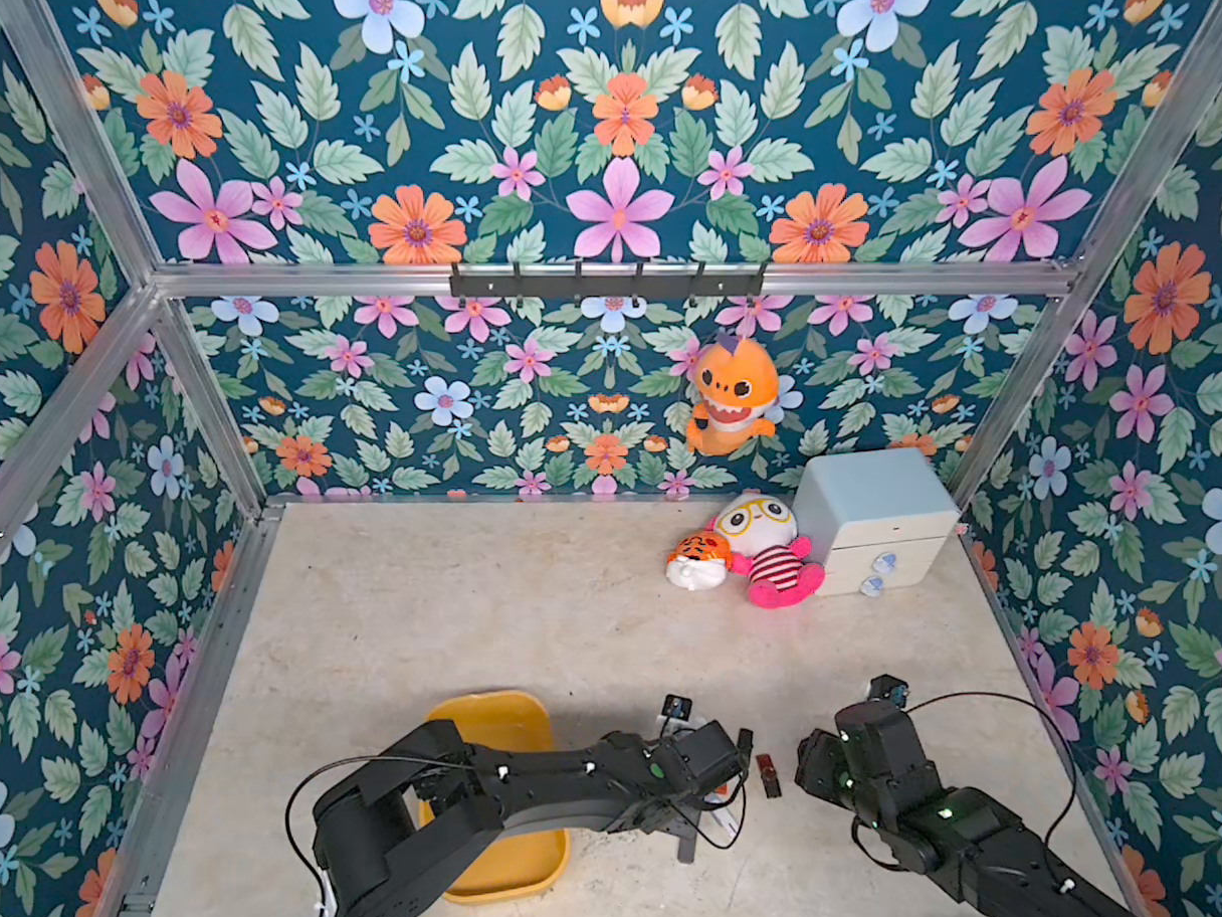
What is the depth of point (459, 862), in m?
0.480
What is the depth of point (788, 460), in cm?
120.9
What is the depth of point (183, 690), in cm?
106.2
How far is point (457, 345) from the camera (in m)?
1.048
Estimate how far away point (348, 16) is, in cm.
74.5
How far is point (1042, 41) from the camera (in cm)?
76.5
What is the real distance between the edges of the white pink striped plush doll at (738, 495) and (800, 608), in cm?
19.3
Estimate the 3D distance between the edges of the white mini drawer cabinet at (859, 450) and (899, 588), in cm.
21.0
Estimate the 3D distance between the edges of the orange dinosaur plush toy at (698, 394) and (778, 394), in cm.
10.5
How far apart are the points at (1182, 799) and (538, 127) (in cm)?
104.8
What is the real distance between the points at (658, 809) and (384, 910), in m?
0.262
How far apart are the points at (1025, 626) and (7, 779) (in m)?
1.303
